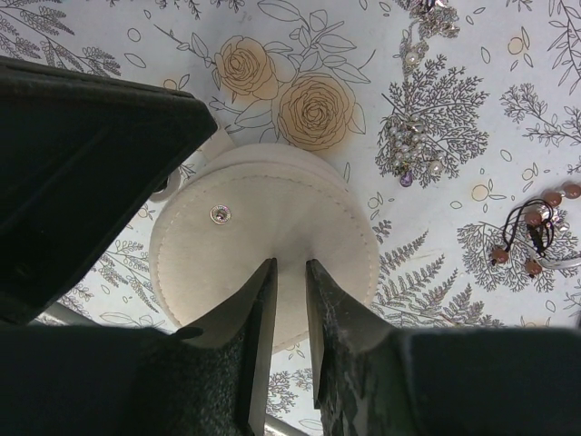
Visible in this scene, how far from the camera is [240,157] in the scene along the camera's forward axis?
14.7 cm

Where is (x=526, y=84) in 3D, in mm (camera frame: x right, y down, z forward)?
(115, -68, 173)

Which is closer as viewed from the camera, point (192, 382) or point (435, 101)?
point (192, 382)

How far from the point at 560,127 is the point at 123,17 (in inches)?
8.79

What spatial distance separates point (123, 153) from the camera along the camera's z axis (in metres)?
0.10

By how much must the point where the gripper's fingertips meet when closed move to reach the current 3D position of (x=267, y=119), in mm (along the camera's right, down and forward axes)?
(-13, -71, 33)

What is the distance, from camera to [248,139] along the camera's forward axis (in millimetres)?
186

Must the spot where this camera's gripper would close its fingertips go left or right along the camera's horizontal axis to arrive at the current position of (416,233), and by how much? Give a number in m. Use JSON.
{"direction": "right", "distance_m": 0.069}

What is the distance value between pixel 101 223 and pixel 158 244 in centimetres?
4.4

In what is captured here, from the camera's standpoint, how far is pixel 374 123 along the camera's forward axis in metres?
0.18

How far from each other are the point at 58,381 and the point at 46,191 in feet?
0.26

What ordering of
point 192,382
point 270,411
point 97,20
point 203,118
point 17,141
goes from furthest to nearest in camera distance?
1. point 270,411
2. point 97,20
3. point 203,118
4. point 17,141
5. point 192,382

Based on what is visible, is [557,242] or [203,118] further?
[557,242]

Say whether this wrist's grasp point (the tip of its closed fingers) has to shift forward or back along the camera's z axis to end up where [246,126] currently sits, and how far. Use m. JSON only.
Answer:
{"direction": "forward", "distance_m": 0.034}

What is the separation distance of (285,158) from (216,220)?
3.7 centimetres

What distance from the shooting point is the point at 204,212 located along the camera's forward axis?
0.14m

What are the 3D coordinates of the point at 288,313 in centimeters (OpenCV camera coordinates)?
(-0.2, 4.1, 16.0)

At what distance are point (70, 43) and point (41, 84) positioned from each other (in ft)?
0.38

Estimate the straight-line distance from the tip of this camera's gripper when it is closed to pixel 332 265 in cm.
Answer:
1.7

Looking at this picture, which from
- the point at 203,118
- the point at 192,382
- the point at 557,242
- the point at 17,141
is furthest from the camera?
the point at 557,242

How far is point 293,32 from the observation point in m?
0.17

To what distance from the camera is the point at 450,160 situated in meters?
0.19

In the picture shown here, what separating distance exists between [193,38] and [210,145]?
0.169 feet

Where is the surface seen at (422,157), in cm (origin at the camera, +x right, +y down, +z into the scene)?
(6.7, -3.4, 18.6)

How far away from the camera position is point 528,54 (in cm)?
16.9

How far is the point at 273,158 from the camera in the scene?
0.14 metres

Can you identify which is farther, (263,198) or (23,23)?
(23,23)
